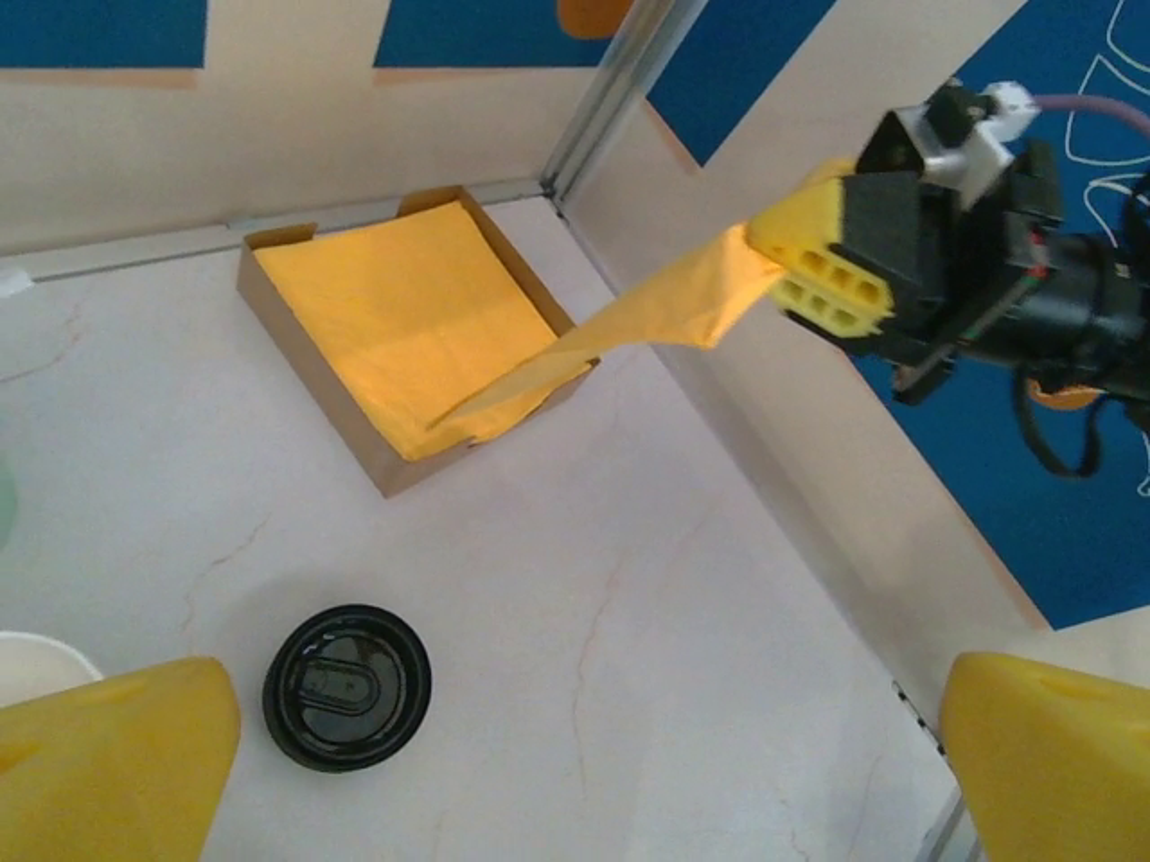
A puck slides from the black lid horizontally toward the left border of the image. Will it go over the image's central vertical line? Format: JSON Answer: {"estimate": "no"}
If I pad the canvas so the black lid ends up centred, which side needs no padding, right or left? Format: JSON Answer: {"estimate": "right"}
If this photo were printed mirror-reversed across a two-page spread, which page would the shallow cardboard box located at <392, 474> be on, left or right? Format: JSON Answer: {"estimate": "right"}
